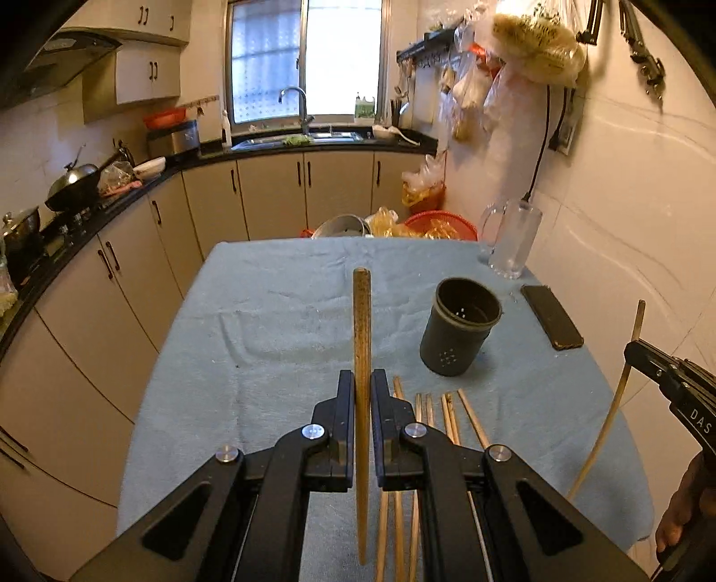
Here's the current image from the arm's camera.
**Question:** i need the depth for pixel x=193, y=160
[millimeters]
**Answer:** Roughly 1191 millimeters.

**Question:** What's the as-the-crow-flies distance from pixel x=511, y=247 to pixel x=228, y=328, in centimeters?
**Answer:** Roughly 52.6 centimeters.

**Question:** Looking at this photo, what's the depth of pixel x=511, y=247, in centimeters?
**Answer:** Roughly 47.2 centimeters.

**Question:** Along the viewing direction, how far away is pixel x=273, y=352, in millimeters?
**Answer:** Roughly 347 millimeters.

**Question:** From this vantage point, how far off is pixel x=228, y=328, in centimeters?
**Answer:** Roughly 37.1 centimeters.

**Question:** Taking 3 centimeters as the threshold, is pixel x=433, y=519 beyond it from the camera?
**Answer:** Yep.

